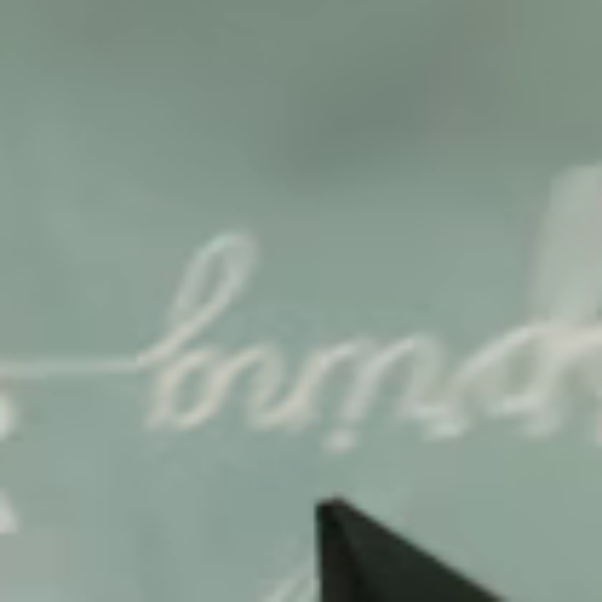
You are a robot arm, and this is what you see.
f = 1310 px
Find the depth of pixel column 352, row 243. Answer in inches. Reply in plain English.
Seen from the camera, pixel column 352, row 243 lies at a depth of 9.3 in.
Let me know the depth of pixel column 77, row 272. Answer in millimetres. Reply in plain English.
Pixel column 77, row 272 lies at roughly 262 mm from the camera.
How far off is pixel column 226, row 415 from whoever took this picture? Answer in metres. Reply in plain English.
From where the picture was taken, pixel column 226, row 415 is about 0.256 m away.
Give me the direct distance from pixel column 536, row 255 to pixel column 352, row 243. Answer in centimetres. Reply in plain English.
Pixel column 536, row 255 and pixel column 352, row 243 sit about 3.2 cm from each other.
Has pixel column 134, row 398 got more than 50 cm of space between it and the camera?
No
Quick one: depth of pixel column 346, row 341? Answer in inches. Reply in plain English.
The camera is separated from pixel column 346, row 341 by 9.5 in.
